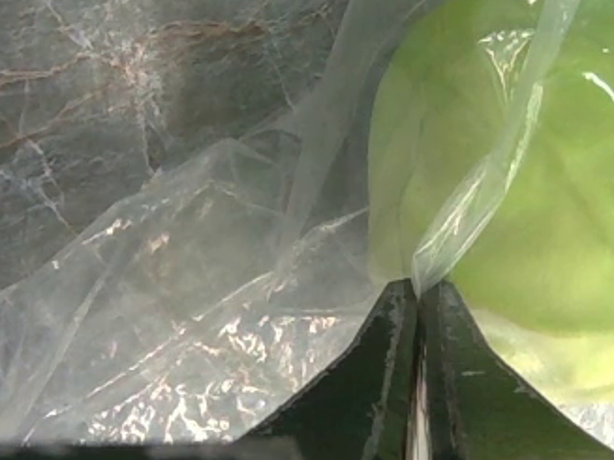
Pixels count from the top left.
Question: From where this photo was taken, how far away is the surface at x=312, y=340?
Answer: 8.2 in.

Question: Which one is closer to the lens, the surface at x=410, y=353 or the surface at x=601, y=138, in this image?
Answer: The surface at x=410, y=353.

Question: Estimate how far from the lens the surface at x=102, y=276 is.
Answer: 7.1 in.

